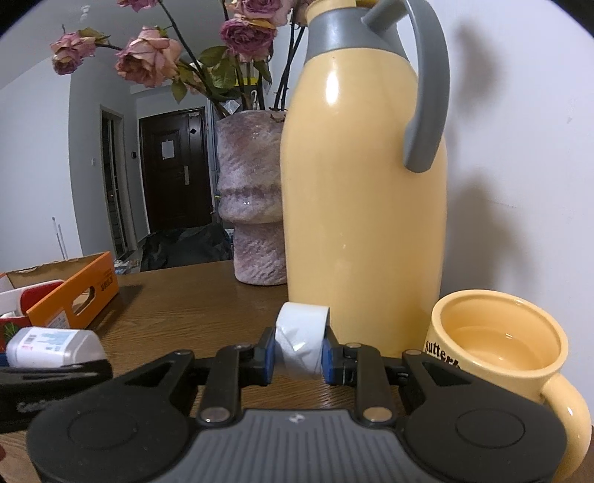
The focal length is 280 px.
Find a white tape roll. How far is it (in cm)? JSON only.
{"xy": [302, 324], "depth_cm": 13.0}
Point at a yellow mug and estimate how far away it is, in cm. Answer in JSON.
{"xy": [496, 336], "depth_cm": 16.5}
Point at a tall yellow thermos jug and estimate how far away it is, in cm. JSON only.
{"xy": [364, 148], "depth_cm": 15.4}
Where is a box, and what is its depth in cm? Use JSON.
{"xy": [89, 285], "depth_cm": 30.6}
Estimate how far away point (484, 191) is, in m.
0.270
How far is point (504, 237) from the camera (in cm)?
25.1
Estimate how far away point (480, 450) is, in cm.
3.7
